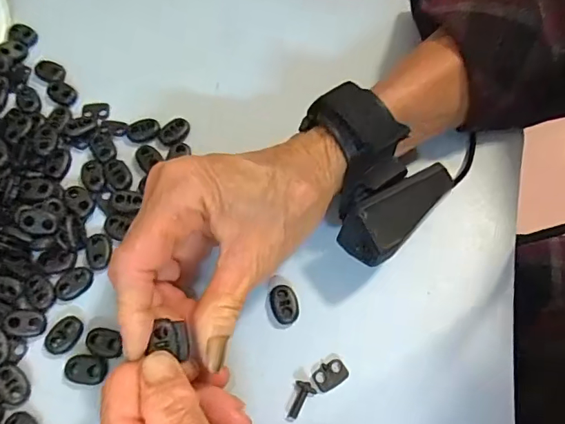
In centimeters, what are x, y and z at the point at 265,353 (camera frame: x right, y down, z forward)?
(-0.9, 7.6, 25.9)

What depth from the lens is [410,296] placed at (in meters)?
0.273

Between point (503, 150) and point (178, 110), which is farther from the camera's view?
point (178, 110)

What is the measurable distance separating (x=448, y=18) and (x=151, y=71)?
0.254 m

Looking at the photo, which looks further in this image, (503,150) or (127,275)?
(503,150)

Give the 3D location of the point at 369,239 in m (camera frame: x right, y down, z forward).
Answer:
(0.044, 0.014, 0.249)

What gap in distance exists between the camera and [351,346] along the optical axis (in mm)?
262

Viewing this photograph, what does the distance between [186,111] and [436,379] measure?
31.9cm

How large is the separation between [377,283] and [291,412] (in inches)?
3.33

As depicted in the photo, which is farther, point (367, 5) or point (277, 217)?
point (367, 5)

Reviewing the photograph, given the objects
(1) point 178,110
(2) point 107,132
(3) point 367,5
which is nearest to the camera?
(2) point 107,132

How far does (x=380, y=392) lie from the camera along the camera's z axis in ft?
0.830

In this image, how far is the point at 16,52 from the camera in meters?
0.326

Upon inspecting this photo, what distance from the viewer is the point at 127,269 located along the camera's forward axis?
199 millimetres

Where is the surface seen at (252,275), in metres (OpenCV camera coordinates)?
(-0.014, 0.028, 0.217)

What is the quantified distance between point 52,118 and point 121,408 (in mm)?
202

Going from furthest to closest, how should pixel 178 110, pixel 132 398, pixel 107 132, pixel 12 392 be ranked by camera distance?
pixel 178 110
pixel 107 132
pixel 12 392
pixel 132 398

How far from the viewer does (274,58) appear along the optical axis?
41.2cm

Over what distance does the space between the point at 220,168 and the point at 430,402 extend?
161mm

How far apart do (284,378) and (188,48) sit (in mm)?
289

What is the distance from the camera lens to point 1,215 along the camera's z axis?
10.74 inches

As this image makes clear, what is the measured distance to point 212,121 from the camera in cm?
45.8

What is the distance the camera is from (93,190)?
291 mm
